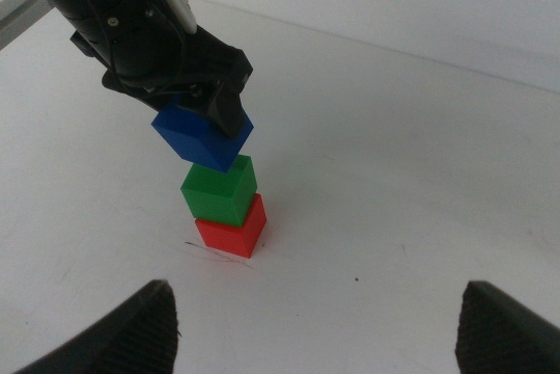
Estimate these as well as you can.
**Is the green cube positioned to the left or right of the gripper in this frame?**
Left

**How far in the gripper's pointing direction does the green cube lie beyond the fingertips, in cm?**
27.9 centimetres

